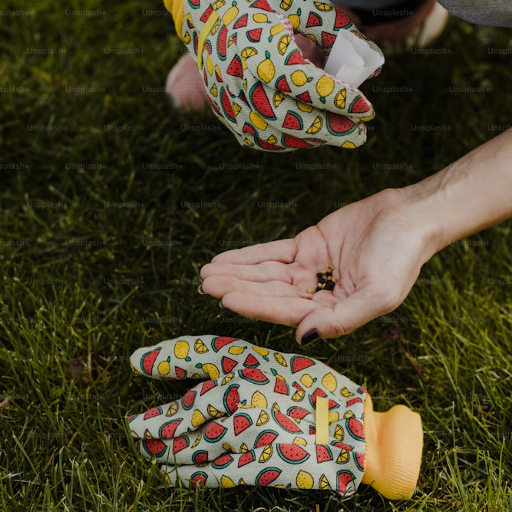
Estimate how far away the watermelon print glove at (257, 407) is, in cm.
112.4
